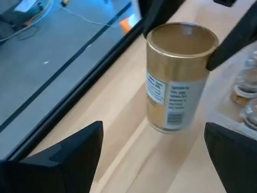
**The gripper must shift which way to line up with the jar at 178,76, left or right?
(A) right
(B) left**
(A)

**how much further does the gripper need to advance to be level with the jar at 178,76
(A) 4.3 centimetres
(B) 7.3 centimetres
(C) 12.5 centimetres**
(A)

